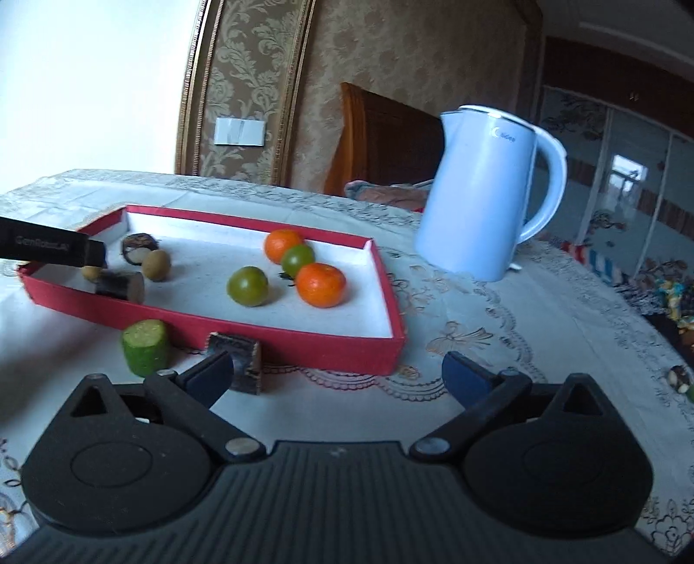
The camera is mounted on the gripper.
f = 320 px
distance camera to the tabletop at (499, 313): 33.4 centimeters.
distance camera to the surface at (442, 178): 42.7 centimeters.
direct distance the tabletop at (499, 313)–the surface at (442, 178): 20.6 centimeters.
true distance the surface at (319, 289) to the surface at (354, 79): 126.7 centimeters.
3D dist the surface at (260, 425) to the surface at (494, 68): 261.8 centimeters.
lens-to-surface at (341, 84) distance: 117.1 centimeters.
